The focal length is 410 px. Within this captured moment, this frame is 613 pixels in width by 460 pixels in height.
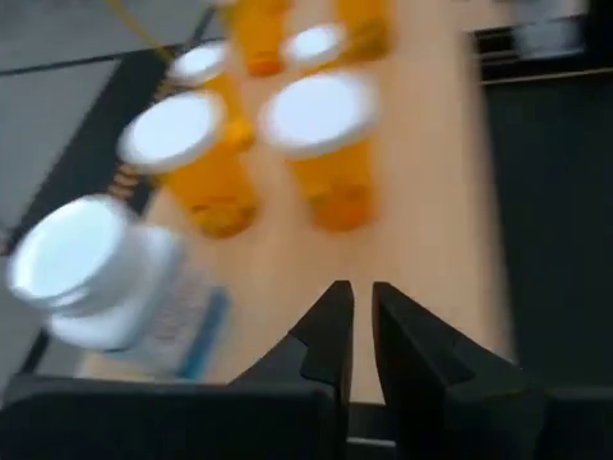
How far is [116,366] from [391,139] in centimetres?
17.9

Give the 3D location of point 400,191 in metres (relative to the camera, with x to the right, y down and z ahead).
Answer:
(0.048, -0.020, 0.209)

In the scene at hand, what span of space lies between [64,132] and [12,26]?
6.364ft

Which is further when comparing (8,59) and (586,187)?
(8,59)

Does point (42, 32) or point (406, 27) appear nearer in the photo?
point (406, 27)

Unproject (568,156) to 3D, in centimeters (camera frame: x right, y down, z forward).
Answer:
(24.1, -6.7, 36.8)

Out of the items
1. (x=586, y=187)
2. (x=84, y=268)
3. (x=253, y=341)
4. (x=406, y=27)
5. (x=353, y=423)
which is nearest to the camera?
(x=84, y=268)

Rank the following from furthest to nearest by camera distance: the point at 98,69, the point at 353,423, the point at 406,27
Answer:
the point at 98,69, the point at 406,27, the point at 353,423

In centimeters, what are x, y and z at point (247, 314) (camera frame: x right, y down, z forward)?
(-2.7, 3.8, 18.7)

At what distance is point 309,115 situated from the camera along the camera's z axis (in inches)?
6.54

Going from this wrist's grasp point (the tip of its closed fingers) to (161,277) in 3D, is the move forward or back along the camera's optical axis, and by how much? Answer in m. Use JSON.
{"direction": "forward", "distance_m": 0.033}

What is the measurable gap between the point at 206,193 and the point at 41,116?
2830 millimetres

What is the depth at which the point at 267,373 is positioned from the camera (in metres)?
0.062

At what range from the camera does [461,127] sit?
0.739ft

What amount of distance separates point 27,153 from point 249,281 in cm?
259.6

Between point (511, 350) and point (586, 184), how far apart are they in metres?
0.170

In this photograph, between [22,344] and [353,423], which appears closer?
[353,423]

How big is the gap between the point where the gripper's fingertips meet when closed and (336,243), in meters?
0.092

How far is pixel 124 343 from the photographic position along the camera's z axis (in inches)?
5.46

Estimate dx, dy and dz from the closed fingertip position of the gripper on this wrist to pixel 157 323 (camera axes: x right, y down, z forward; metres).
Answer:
(-0.066, 0.012, 0.036)

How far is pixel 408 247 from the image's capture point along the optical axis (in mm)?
188

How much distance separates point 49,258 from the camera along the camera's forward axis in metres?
0.126

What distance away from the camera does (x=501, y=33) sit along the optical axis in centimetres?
46.6

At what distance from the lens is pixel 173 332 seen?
15.2cm

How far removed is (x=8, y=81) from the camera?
2896mm

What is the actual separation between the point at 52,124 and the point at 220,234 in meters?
2.659

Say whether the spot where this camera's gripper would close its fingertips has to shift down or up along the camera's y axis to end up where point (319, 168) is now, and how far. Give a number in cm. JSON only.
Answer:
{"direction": "up", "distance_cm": 4.5}
